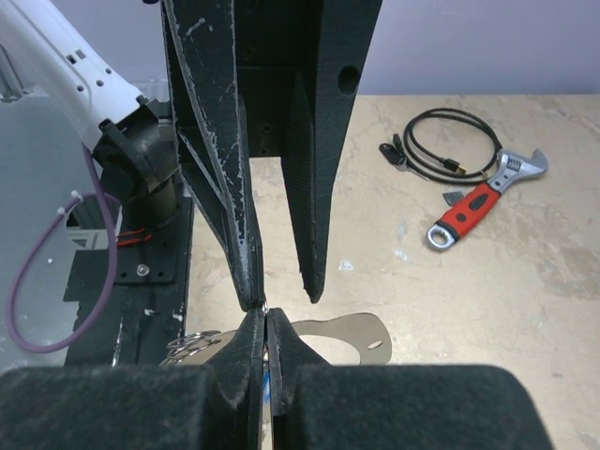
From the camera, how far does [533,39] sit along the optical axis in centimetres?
69.1

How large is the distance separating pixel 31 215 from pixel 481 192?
1.879 ft

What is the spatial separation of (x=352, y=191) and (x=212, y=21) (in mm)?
445

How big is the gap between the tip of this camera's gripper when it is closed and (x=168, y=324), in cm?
30.2

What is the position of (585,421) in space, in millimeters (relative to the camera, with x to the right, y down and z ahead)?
(265, 183, 391)

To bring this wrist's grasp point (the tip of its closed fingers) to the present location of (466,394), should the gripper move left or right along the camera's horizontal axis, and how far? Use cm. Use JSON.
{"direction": "right", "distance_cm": 2.6}

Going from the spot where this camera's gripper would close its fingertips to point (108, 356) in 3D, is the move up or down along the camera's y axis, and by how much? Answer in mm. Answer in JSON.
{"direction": "down", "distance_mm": 101}

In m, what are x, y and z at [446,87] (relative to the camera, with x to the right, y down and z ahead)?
(0.256, -0.241, 0.735)

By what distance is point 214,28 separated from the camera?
0.120m

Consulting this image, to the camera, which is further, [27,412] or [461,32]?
[461,32]

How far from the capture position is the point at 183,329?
16.22 inches

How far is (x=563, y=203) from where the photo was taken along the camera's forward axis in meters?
0.571

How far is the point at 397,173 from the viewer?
58.1cm

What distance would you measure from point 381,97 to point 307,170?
1.973ft

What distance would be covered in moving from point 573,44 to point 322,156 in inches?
30.36

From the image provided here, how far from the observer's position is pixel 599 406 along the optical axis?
402 mm

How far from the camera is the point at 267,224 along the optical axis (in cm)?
50.8

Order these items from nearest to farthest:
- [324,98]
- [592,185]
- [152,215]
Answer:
[324,98], [152,215], [592,185]

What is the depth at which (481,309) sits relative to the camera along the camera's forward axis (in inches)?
17.97

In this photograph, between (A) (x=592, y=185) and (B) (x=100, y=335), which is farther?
(A) (x=592, y=185)

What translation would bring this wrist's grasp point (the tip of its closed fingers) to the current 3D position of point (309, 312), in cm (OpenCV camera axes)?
(2.2, 6.6, 28.9)

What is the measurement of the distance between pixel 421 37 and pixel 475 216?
322mm

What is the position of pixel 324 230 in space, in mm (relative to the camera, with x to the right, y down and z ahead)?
(9, 2, 147)

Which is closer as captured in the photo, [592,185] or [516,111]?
[592,185]

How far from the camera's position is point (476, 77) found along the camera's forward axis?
28.68 inches

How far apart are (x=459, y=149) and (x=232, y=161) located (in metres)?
0.563

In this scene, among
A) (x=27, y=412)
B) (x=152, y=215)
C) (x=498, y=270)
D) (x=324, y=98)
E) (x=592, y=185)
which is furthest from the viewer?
(x=592, y=185)
